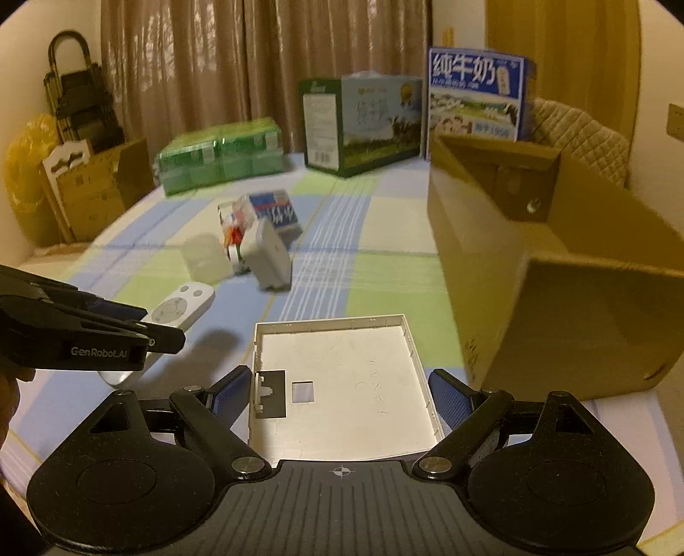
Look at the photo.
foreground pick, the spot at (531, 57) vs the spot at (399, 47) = The spot at (531, 57).
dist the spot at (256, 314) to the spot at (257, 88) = 142 centimetres.
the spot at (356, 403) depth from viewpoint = 14 centimetres.
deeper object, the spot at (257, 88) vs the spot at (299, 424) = The spot at (257, 88).
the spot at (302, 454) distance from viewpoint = 12 centimetres.
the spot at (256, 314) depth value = 31 centimetres.
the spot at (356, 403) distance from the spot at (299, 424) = 3 centimetres.
